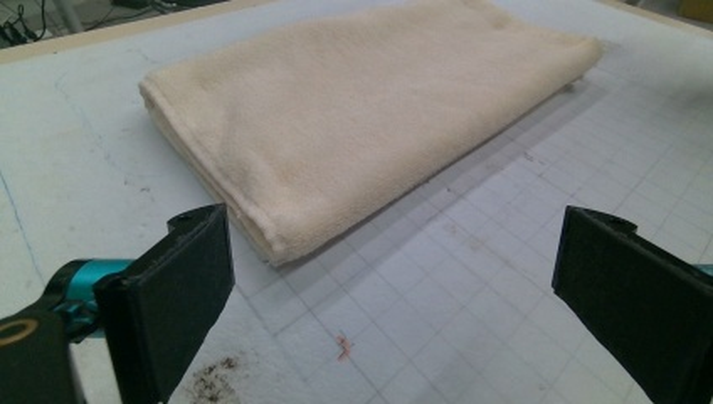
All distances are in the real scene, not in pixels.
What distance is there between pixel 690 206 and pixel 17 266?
39.6cm

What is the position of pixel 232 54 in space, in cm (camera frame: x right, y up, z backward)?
(-9.0, 10.7, -26.4)

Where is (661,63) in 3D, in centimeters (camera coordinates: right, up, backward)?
(32.5, 14.8, -38.6)

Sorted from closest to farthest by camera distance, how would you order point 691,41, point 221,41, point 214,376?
point 214,376 < point 221,41 < point 691,41

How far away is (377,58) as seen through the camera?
0.973ft

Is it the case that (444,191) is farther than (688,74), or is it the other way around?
(688,74)

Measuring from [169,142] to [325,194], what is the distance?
13.3 cm

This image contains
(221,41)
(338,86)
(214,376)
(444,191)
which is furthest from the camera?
(221,41)

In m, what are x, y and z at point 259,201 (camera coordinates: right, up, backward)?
(-0.049, 0.001, -0.183)

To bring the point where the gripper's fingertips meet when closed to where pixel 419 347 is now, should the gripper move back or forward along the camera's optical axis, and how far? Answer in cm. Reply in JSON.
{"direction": "forward", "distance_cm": 5.3}

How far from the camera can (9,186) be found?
8.44 inches

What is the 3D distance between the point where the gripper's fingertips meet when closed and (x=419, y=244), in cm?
9.6

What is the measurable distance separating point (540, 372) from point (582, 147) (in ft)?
0.616

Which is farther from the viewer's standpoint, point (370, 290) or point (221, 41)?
point (221, 41)

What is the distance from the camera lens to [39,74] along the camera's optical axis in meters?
0.296

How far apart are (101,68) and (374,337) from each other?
318mm

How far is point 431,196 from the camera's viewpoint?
0.231 meters

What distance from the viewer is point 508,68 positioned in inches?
11.57

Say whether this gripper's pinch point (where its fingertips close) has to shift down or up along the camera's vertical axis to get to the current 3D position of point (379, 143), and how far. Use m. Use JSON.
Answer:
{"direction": "up", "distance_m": 0.042}

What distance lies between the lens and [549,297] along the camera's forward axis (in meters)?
0.188

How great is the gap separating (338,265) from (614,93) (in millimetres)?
317

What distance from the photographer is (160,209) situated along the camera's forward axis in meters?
0.210

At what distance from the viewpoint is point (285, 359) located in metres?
0.159

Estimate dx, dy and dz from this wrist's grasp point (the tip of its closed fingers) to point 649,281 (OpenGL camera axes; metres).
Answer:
(0.046, -0.008, 0.045)

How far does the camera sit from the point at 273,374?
15.4cm

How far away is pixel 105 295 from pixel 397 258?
154 millimetres

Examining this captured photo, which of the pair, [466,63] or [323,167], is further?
[466,63]
